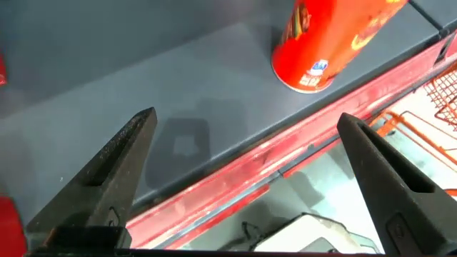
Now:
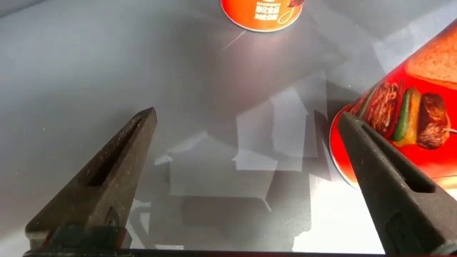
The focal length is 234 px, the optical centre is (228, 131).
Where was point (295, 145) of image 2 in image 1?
[257, 47]
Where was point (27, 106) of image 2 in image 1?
[80, 17]
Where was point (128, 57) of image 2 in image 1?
out of view
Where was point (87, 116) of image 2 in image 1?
[121, 24]
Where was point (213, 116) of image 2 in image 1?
[205, 28]
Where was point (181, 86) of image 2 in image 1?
[184, 10]
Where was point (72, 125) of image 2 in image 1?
[111, 29]
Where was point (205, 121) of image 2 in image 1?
[200, 31]
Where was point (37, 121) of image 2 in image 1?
[87, 26]
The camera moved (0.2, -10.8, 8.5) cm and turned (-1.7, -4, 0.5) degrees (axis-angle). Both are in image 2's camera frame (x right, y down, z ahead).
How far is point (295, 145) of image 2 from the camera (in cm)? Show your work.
Match in image 1: (257, 47)
Lens distortion: small
With the camera's turn undone = (257, 47) rotated by (1.7, 4, -0.5) degrees = (273, 38)
Disparity in y = 38 - 145 = -107 px
Pixels from centre = 38 - 131 = -93 px
Depth = (focal length · move down - pixels from centre · move ahead) / disparity = (234 · (-10.8) - (-93) · 8.5) / (-107) = (-2527.2 - (-790.5)) / (-107) = -1736.7 / (-107) = 16.2 cm
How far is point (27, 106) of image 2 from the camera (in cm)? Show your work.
Match in image 1: (80, 17)
Lens distortion: small
With the camera's turn undone = (80, 17) rotated by (1.7, 4, -0.5) degrees = (99, 14)
Disparity in y = 14 - 106 = -92 px
Pixels from centre = 14 - 131 = -117 px
Depth = (focal length · move down - pixels from centre · move ahead) / disparity = (234 · (-10.8) - (-117) · 8.5) / (-92) = (-2527.2 - (-994.5)) / (-92) = -1532.7 / (-92) = 16.7 cm
